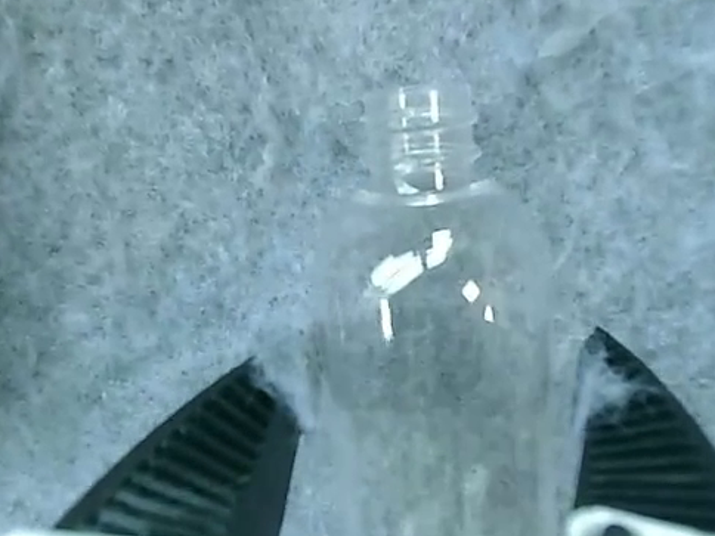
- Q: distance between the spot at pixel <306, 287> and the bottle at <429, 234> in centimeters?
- About 2.9 cm.
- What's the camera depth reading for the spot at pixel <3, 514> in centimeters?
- 17.2 cm from the camera.
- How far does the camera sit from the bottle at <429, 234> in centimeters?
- Roughly 12.8 cm from the viewpoint.
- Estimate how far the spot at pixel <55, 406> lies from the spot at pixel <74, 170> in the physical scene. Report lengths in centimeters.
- Just about 5.8 cm.
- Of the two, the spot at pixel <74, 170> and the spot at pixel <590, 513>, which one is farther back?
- The spot at pixel <74, 170>.
